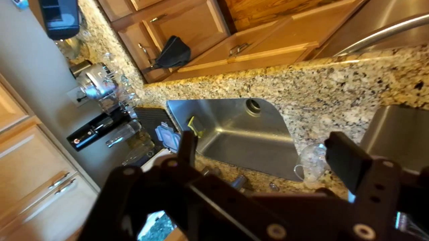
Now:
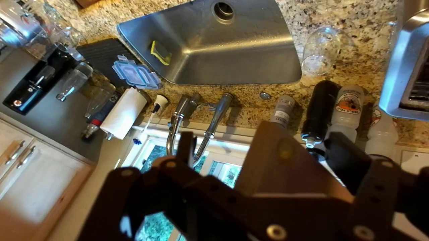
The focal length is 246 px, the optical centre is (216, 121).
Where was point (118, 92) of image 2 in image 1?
[156, 149]
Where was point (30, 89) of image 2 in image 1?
[89, 132]
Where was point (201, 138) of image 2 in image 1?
hidden
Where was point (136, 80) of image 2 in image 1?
[171, 144]
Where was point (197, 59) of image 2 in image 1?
[226, 138]
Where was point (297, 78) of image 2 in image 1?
[300, 179]
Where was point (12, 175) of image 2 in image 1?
[48, 199]
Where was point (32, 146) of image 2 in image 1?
[73, 178]
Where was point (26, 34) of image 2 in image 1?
[102, 92]
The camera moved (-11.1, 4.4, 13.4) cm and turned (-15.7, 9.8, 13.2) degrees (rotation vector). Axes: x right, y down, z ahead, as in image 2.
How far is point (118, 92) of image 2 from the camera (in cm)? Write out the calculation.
Same point in image 1: (156, 149)
Lens distortion: small
Corrected for the turn = (156, 149) rotated by (15.7, -9.8, -13.2) degrees = (110, 100)
Shift in x = 110 - 118 = -8 px, too small to triangulate
Estimated depth: about 156.2 cm
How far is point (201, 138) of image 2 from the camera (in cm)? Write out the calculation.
Same point in image 1: hidden, so can't triangulate
Estimated depth: about 114.7 cm
